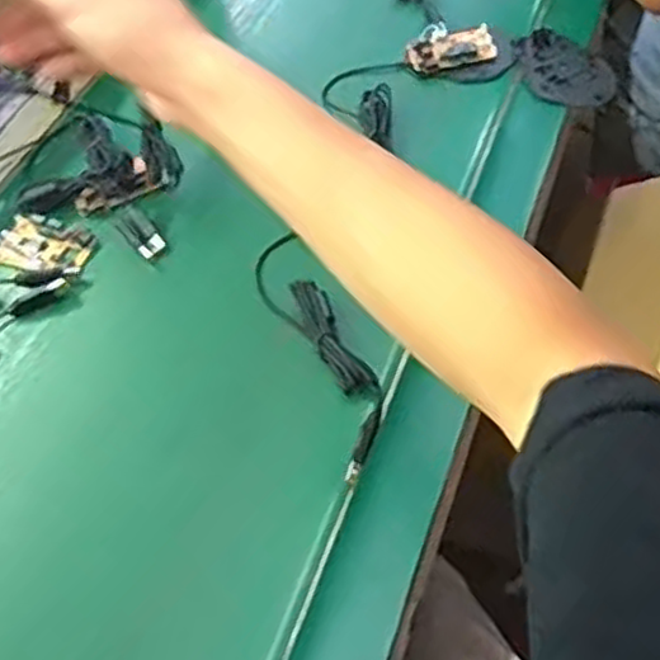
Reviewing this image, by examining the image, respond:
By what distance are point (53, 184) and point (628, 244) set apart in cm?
52.9

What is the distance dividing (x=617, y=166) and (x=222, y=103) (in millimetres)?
729

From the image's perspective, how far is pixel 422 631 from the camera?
68.4 cm

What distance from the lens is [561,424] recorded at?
1.069 feet

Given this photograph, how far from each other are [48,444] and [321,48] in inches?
17.20

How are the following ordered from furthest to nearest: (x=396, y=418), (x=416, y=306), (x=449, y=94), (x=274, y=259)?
(x=449, y=94)
(x=274, y=259)
(x=396, y=418)
(x=416, y=306)

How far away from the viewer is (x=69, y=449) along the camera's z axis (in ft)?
2.129

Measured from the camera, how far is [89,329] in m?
0.694

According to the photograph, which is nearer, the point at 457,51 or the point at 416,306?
the point at 416,306

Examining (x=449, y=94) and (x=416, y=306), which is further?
(x=449, y=94)

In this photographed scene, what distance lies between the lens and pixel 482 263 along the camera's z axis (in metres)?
0.400

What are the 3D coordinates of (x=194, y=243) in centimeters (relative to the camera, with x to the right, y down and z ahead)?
(-10.9, -7.5, 71.0)

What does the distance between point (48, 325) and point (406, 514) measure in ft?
1.071

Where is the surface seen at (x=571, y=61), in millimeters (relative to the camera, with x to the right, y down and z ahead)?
(226, -250, 745)

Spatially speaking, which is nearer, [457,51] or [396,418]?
[396,418]

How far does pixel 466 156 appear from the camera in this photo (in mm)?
704

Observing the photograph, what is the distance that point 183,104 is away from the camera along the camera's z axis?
0.438m

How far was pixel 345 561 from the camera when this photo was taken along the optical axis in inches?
21.60

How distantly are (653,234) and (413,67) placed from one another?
279mm

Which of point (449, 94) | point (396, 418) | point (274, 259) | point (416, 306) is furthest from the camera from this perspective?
point (449, 94)

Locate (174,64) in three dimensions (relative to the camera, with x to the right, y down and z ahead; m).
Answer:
(-0.078, -0.134, 0.419)

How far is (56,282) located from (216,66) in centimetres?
34.3

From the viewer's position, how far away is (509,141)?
2.300 ft
